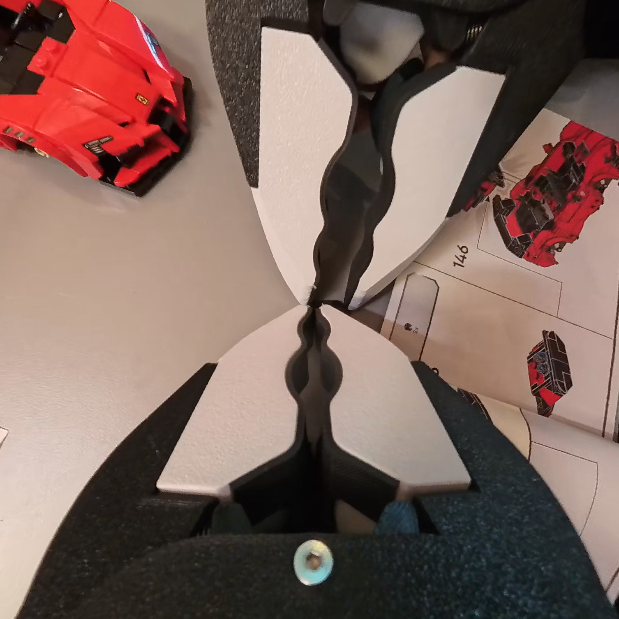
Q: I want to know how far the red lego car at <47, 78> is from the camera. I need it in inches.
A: 5.3 in
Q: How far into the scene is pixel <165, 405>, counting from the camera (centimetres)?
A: 8.2 cm
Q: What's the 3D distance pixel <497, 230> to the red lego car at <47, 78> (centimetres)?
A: 20.8 cm
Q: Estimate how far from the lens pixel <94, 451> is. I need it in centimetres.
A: 12.8 cm
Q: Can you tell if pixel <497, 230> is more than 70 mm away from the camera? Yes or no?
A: Yes
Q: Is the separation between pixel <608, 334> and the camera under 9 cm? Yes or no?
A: No
